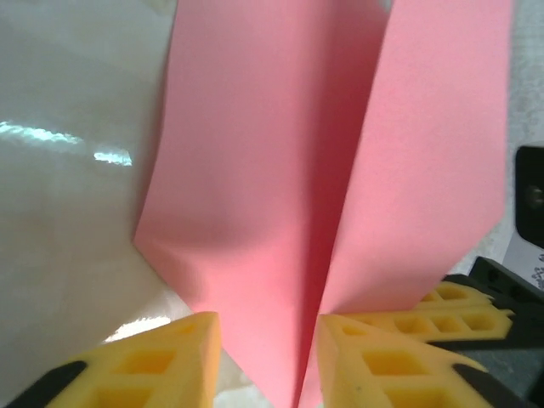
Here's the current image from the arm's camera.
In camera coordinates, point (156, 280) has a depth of 4 in.
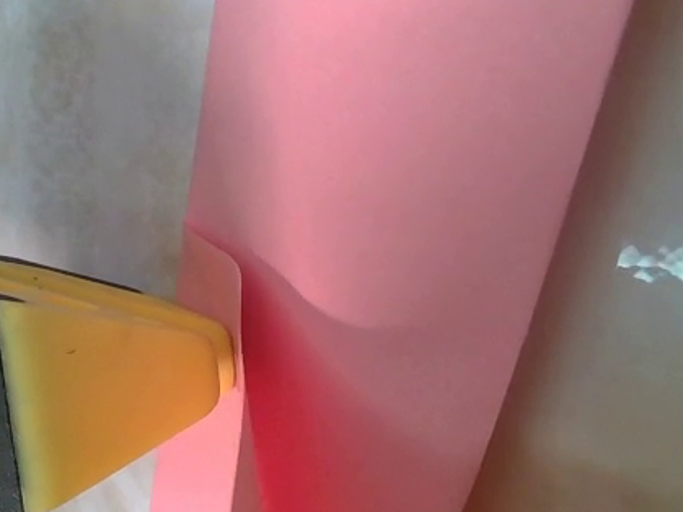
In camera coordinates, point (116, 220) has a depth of 7 in.
